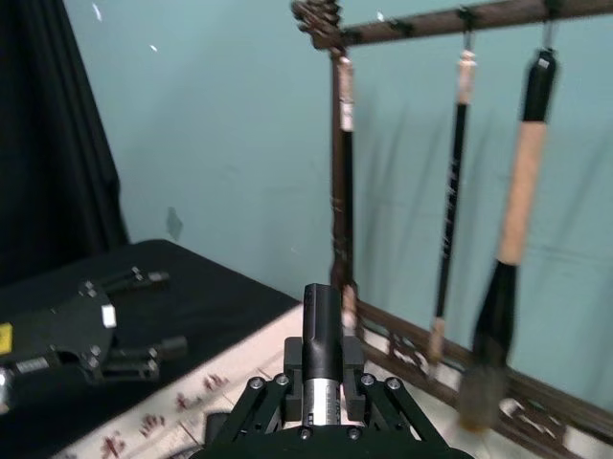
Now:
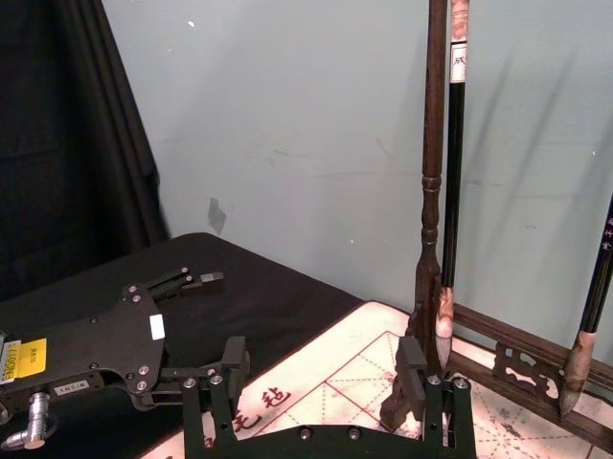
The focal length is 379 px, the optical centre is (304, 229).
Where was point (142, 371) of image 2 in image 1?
[94, 351]
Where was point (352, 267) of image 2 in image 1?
[292, 272]
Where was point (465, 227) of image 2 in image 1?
[379, 239]
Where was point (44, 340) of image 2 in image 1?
[8, 326]
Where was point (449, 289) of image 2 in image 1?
[349, 286]
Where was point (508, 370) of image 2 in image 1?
[396, 352]
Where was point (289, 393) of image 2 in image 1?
[227, 379]
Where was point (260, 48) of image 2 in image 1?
[214, 76]
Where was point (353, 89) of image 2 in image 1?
[292, 119]
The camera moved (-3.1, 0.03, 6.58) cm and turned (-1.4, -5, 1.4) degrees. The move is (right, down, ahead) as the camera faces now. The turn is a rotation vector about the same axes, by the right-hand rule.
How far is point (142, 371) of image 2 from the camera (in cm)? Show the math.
Match in image 1: (94, 351)
Lens distortion: small
Corrected for the turn = (94, 351) rotated by (1.4, 5, -1.4) degrees = (139, 340)
Disparity in y = 340 - 371 = -31 px
Pixels from centre = 340 - 229 = 111 px
Depth = (focal length · move down - pixels from centre · move ahead) / disparity = (379 · 0.03 - 111 · 6.58) / (-31) = (11.37 - 730.38) / (-31) = -719.01 / (-31) = 23.2 cm
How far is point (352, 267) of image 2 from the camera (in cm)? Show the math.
Match in image 1: (292, 272)
Lens distortion: small
Corrected for the turn = (292, 272) rotated by (1.4, 5, -1.4) degrees = (326, 263)
Disparity in x = 326 - 352 = -26 px
Pixels from centre = 326 - 304 = 22 px
Depth = (focal length · move right - pixels from centre · move ahead) / disparity = (379 · (-3.1) - 22 · 6.58) / (-26) = (-1174.9 - 144.76) / (-26) = -1319.66 / (-26) = 50.8 cm
